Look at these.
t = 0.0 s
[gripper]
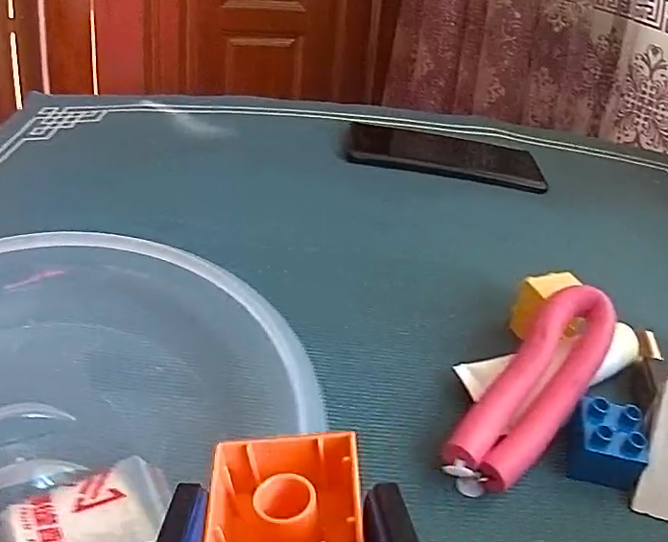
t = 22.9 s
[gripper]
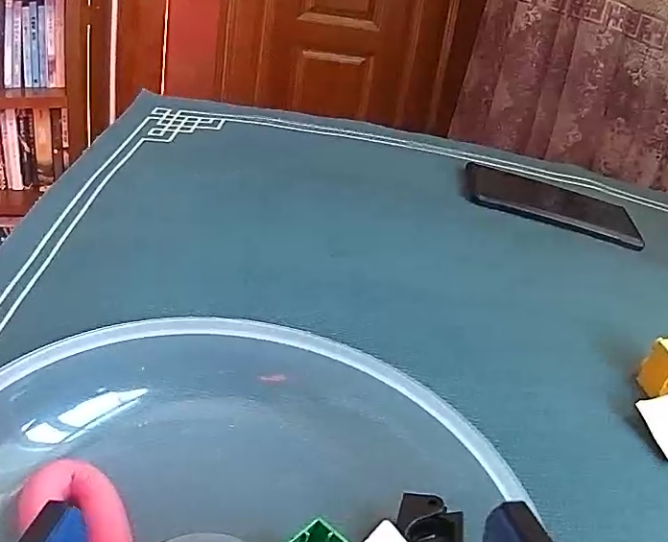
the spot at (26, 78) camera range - 110 cm
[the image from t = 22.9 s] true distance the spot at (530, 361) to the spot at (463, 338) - 4 cm
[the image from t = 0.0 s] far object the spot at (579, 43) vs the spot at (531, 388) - the spot at (579, 43)
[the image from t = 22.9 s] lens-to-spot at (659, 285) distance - 42 cm
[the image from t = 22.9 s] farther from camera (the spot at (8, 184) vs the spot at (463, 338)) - the spot at (8, 184)
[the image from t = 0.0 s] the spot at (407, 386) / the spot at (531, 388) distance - 6 cm
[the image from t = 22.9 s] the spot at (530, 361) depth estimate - 31 cm
